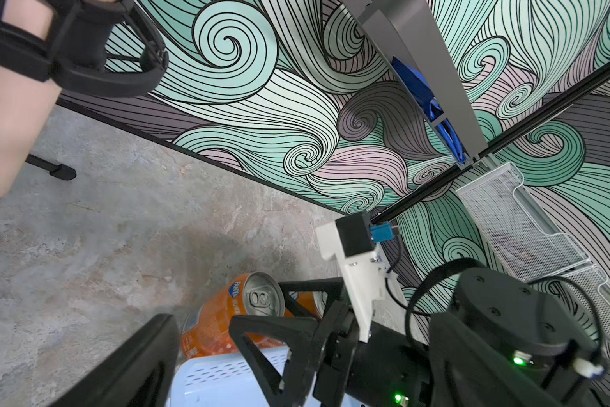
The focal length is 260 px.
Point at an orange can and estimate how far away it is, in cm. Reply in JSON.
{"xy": [253, 297], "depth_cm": 25.9}
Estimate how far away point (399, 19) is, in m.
0.268
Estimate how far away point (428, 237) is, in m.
0.862
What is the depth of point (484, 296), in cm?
17.8
